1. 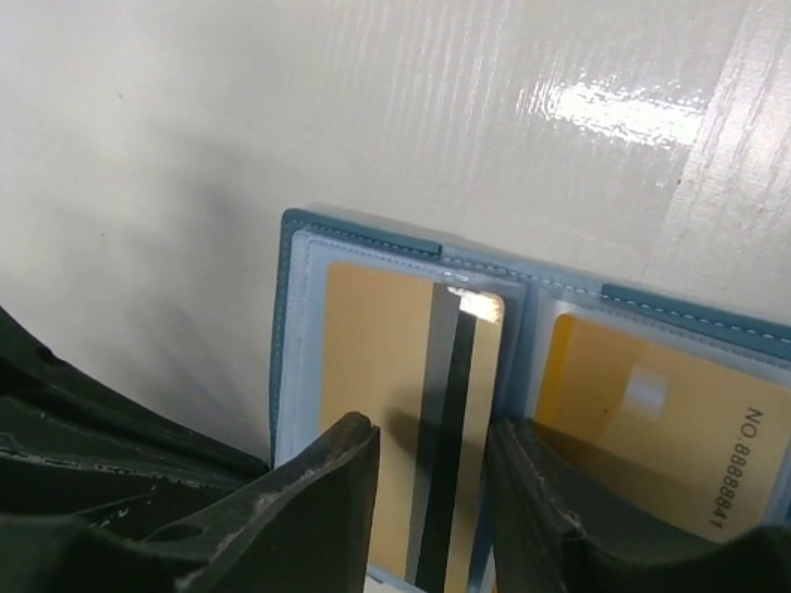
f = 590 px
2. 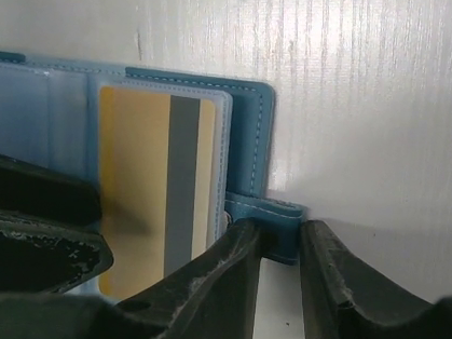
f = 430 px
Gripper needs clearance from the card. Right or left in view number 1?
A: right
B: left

B

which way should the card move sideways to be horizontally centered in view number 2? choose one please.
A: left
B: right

B

